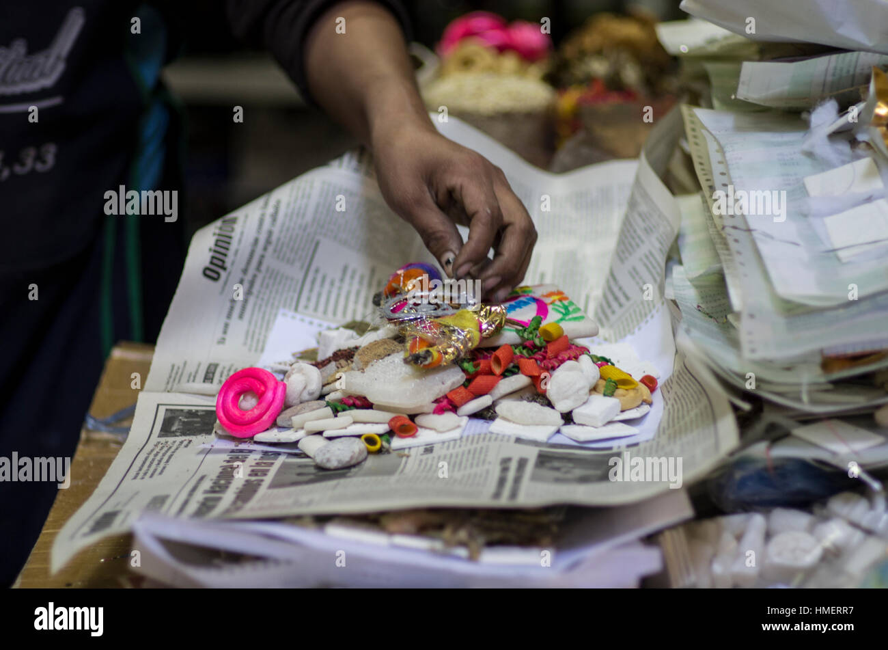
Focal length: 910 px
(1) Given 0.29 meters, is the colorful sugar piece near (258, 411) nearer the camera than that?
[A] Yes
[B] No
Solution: [B] No
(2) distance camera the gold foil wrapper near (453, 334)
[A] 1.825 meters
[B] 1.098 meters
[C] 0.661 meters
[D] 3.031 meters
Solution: [C] 0.661 meters
